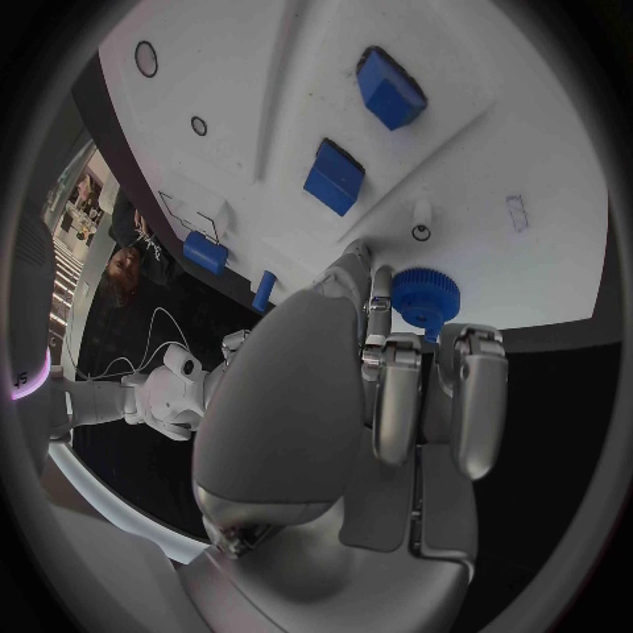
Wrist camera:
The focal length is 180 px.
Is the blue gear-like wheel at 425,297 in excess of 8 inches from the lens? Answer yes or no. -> no
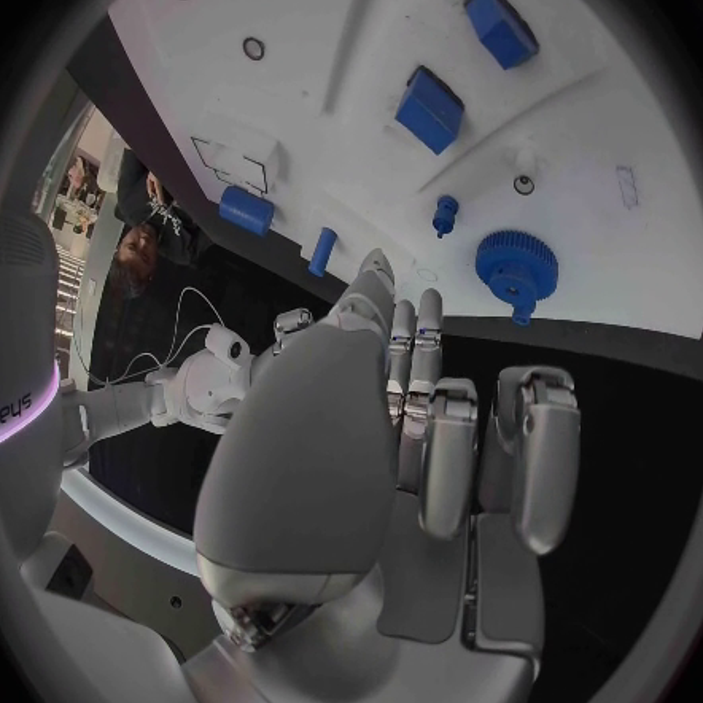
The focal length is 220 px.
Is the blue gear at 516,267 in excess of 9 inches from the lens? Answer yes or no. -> no
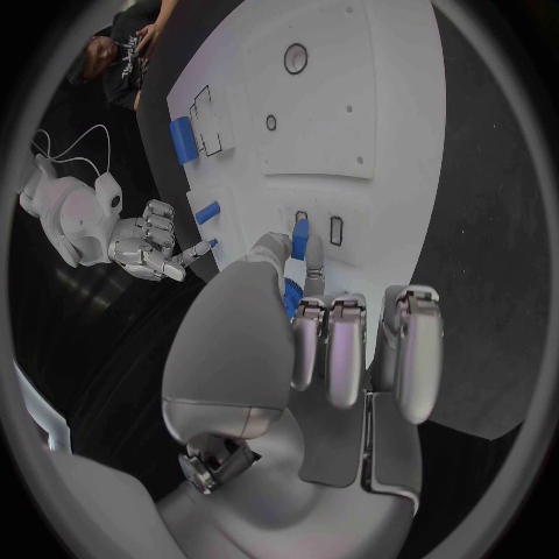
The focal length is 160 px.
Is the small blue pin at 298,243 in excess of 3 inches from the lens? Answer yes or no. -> yes
